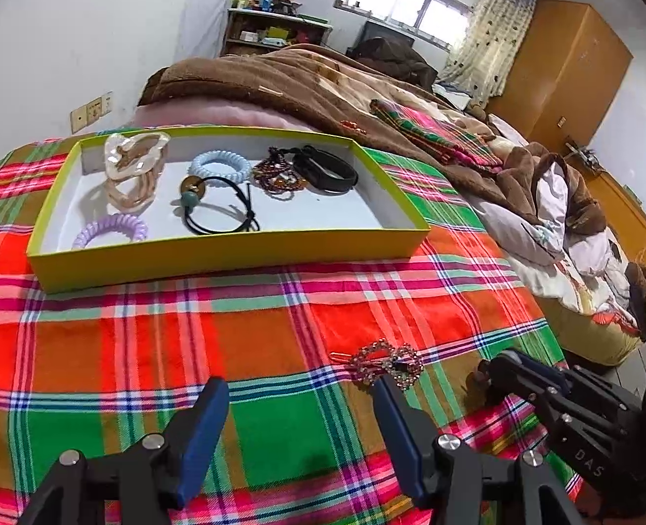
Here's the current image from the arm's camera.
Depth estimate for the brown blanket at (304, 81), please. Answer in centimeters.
The depth is 57.1 centimeters.
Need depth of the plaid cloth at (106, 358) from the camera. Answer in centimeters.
It's roughly 11.7 centimeters from the lens.
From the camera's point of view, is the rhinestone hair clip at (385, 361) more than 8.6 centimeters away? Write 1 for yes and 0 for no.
1
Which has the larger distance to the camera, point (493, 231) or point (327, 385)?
Point (493, 231) sits farther back.
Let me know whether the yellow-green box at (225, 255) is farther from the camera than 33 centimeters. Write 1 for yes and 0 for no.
0
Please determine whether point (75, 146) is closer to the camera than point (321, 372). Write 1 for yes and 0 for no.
0
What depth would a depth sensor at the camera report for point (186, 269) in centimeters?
I'd estimate 16.3 centimeters.
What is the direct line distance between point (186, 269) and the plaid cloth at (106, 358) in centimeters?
Around 6.8 centimeters, point to point.
